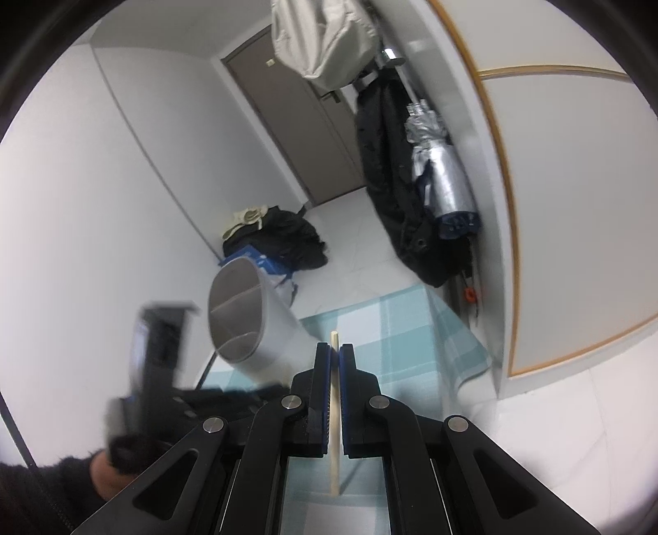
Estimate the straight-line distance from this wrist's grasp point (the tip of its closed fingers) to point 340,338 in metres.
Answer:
0.249

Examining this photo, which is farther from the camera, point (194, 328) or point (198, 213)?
point (198, 213)

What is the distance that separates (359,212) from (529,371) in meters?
1.698

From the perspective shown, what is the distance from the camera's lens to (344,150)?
2.213 meters

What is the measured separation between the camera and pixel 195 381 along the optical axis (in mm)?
1073

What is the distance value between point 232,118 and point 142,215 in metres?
1.433

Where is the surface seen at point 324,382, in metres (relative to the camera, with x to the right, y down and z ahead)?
(-0.004, 0.036, 0.089)

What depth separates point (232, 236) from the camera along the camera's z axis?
1.398 m

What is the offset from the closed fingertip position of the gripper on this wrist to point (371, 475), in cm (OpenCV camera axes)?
(3.3, 15.0, 6.6)

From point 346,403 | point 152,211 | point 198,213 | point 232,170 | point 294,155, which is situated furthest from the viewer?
point 294,155

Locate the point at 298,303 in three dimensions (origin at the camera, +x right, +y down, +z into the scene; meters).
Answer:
(-0.197, 0.099, 1.334)

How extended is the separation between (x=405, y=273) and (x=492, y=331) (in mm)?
624

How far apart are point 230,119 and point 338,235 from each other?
150.1 cm

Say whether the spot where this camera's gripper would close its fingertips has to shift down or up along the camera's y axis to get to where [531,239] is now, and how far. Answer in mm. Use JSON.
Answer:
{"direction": "up", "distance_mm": 92}

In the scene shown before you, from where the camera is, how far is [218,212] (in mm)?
1516

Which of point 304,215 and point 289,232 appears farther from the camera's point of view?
point 304,215

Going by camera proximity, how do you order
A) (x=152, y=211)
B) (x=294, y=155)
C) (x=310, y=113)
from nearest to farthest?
(x=152, y=211), (x=310, y=113), (x=294, y=155)

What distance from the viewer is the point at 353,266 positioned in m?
1.354

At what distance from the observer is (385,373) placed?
288 mm

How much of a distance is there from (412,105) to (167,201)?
1365 mm

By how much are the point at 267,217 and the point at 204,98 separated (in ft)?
4.568

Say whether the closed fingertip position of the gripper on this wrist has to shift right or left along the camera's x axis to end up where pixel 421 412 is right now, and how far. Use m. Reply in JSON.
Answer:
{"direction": "right", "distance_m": 0.086}

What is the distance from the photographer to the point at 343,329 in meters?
0.385

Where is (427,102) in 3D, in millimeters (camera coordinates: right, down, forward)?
(145, -290, 309)

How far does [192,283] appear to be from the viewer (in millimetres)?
1222

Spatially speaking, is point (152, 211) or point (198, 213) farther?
point (198, 213)

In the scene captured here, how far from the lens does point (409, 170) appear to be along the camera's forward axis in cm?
38.6
